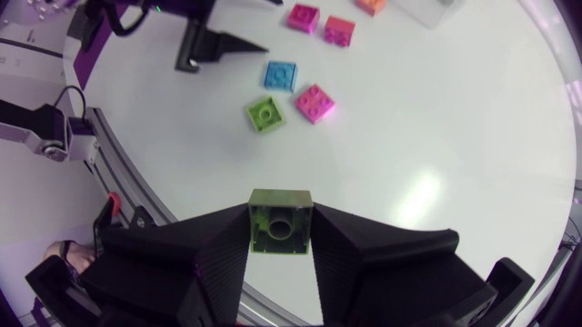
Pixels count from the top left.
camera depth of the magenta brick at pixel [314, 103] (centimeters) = 21
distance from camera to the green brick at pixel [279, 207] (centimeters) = 10
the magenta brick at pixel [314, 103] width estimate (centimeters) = 3
